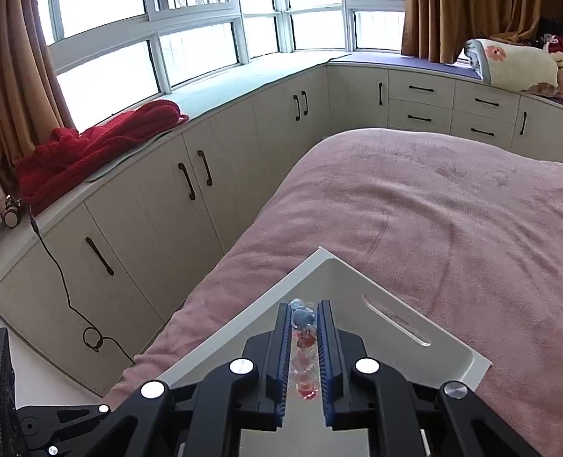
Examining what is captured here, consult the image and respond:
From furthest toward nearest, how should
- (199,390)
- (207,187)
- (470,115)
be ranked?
(470,115) > (207,187) > (199,390)

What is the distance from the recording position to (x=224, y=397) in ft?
0.211

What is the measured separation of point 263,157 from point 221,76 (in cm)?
65.0

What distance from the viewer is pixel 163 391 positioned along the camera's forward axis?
0.212 feet

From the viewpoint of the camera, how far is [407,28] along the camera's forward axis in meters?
1.390

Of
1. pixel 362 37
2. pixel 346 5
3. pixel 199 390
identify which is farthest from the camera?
pixel 362 37

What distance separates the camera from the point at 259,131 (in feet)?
3.588

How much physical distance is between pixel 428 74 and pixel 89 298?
65.12 inches

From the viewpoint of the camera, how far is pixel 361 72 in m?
1.346

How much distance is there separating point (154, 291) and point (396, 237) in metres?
0.733

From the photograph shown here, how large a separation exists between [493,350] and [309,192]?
1.256 feet

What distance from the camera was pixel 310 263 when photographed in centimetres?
25.8

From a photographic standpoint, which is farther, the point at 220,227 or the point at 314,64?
the point at 314,64

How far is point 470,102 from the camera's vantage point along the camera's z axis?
1116 mm

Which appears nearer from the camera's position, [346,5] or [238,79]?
[238,79]

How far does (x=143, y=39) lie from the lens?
3.584 feet

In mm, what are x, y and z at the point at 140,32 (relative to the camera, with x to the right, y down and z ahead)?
(-708, -955, 1036)

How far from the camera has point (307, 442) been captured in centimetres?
22.0

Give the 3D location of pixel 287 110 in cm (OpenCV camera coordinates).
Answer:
(2.0, -53.2, 122.0)

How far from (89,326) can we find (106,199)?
0.340 meters

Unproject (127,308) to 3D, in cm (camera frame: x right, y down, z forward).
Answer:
(-45.6, 22.8, 73.9)

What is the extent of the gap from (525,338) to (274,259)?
348 millimetres

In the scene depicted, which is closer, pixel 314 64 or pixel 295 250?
pixel 295 250
